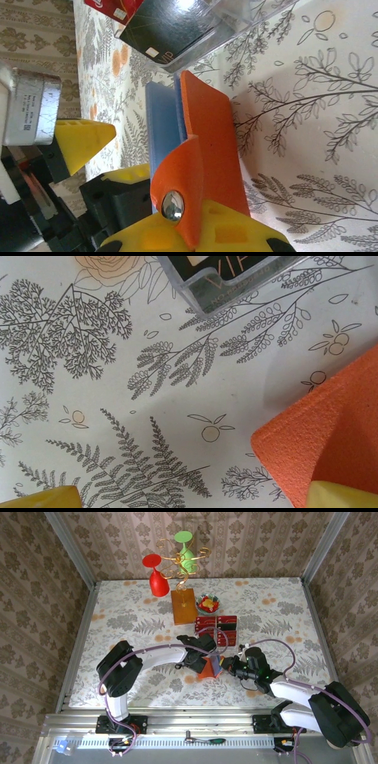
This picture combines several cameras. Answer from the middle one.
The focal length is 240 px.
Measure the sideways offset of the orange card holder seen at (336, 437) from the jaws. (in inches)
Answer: right by 2.2 in
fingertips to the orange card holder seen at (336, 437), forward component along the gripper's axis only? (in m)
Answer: ~0.009 m
